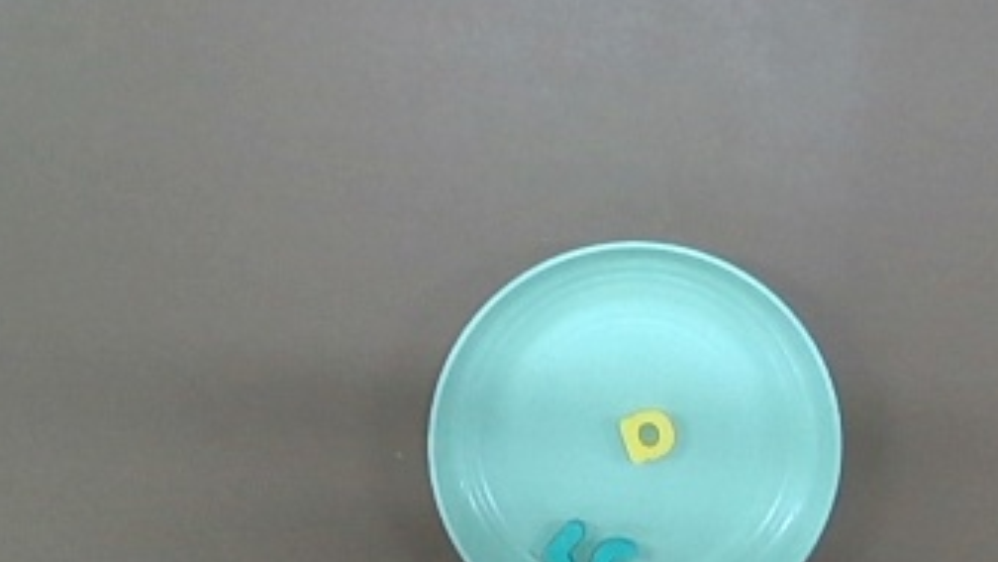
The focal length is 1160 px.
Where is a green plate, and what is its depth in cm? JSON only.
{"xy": [613, 331], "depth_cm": 56.6}
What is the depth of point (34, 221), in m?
0.569
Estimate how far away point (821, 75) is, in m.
0.566
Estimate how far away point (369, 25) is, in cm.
56.5
